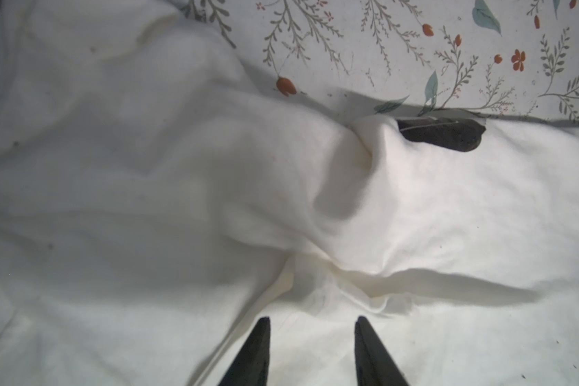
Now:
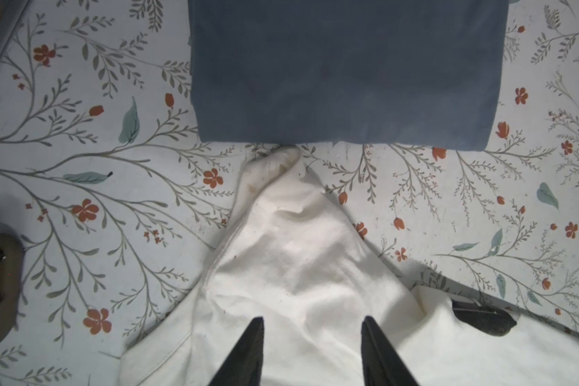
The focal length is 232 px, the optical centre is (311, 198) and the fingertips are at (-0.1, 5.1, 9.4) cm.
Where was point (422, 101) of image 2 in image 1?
out of view
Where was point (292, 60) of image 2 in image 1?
out of view
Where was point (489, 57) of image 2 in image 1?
out of view
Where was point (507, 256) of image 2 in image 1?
[448, 108]
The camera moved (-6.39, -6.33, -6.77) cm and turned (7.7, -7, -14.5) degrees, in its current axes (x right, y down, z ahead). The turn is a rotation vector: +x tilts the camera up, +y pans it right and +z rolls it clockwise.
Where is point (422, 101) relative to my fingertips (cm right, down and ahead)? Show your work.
In image 1: out of view, so can't triangulate
Depth by eye ~ 18.0 cm
Right of the camera ~ 8.7 cm
Down from the camera ~ -7.1 cm
Offset = (right, down, depth) - fingertips = (8.7, -7.1, 18.0) - (-0.1, 5.1, 9.4) = (8.8, -12.2, 8.6) cm
Would closing now pinch that exact spot? no
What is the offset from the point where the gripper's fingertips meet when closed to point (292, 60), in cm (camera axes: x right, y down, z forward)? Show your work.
In image 1: out of view, so can't triangulate
Depth by eye ~ 16.4 cm
Right of the camera ~ -1.3 cm
Down from the camera ~ -9.2 cm
Offset = (right, down, depth) - fingertips = (-1.3, -9.2, 16.4) - (-0.1, 5.1, 9.4) = (-1.2, -14.3, 7.0) cm
Would closing now pinch that exact spot? no
